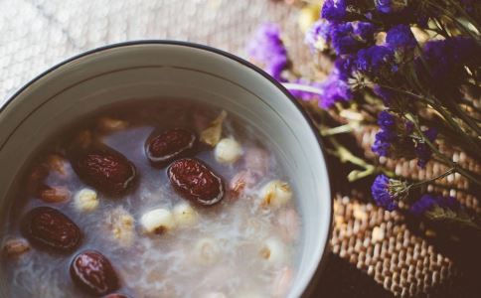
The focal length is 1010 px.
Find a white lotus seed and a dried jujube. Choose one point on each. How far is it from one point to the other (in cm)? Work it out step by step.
White lotus seed: at (120, 225), depth ~ 38.6 cm
Dried jujube: at (104, 169), depth ~ 38.8 cm
Offset in the image plane ~ 2.3 cm
Depth offset = 38.8 - 38.6 = 0.2 cm
Total distance = sqrt(offset in the image plane**2 + depth offset**2) = sqrt(2.3**2 + 0.2**2) = 2.3 cm
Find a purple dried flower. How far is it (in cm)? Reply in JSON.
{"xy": [268, 50], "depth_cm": 46.2}
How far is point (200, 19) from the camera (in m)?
0.48
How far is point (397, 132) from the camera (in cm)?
40.4
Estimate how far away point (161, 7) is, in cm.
48.0
